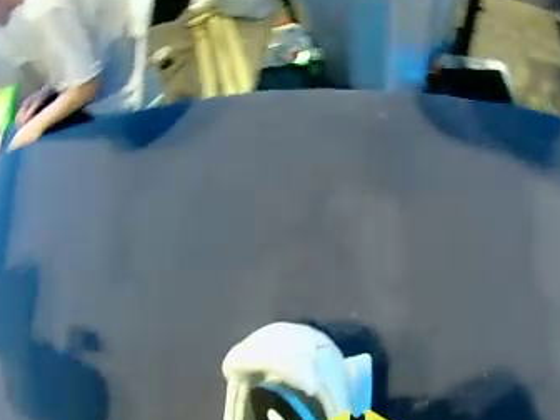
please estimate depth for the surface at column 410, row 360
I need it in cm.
23.5 centimeters

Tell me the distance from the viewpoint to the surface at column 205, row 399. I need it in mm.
265 millimeters

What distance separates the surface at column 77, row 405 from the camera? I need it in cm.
29.6 centimeters

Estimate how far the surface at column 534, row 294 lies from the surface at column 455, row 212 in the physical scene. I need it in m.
0.099 meters

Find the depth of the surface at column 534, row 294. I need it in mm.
228 millimeters

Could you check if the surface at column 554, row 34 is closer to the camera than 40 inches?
No

